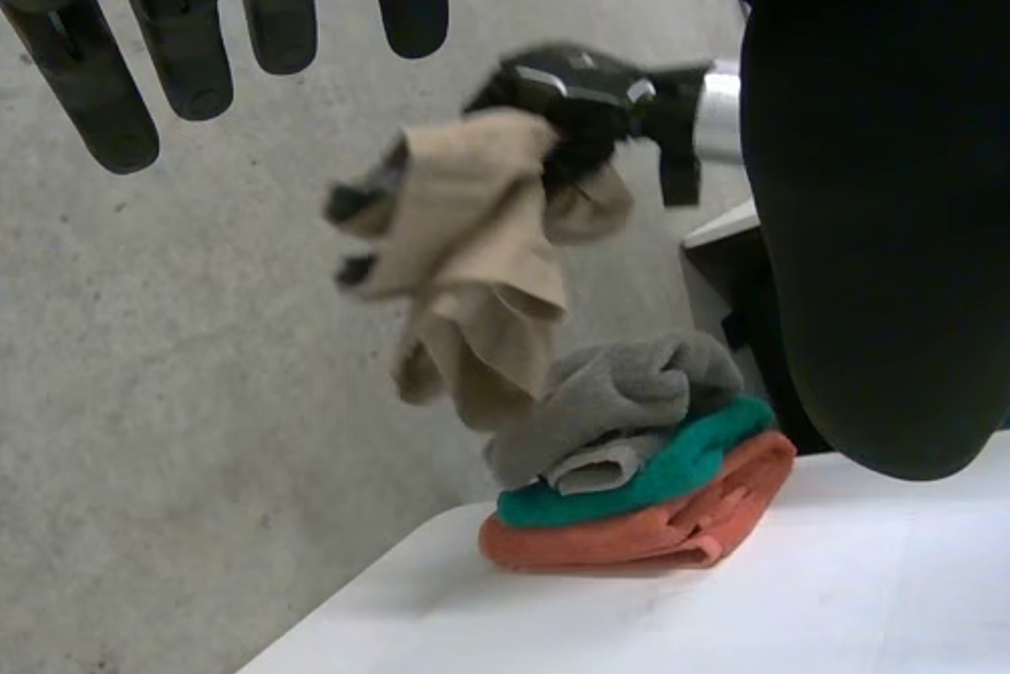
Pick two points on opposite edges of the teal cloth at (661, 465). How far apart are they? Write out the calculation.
Physical size ≈ 23.5 cm
Opposite edges: (511, 526), (771, 422)
Size in pixels = sqrt((771 - 511)^2 + (526 - 422)^2) = 280 px
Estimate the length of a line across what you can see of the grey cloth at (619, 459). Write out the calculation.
Physical size ≈ 9.6 cm
Opposite edges: (551, 487), (667, 441)
Size in pixels = sqrt((667 - 551)^2 + (487 - 441)^2) = 125 px
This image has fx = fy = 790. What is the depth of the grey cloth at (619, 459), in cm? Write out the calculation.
Depth = focal length * physical size / size in pixels = 790 * 9.6 / 125 = 60.7 cm
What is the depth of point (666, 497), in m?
0.57
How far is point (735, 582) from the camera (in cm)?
53.6
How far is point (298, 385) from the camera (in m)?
0.86
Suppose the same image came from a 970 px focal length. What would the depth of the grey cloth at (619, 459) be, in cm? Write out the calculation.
Depth = focal length * physical size / size in pixels = 970 * 9.6 / 125 = 74.5 cm
